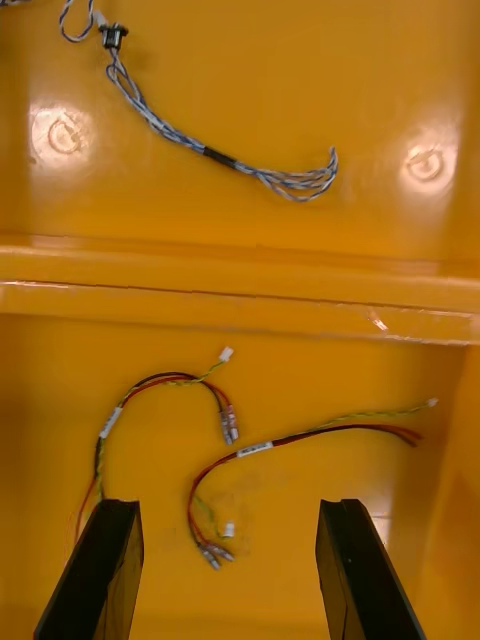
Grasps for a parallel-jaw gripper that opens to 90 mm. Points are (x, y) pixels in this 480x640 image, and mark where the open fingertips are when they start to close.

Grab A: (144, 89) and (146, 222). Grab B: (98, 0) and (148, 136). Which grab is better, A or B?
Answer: B

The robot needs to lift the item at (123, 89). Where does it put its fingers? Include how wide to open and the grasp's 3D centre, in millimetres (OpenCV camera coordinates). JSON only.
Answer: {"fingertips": [[101, 4], [150, 130]], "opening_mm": 67, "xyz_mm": [-57, -135, 211]}

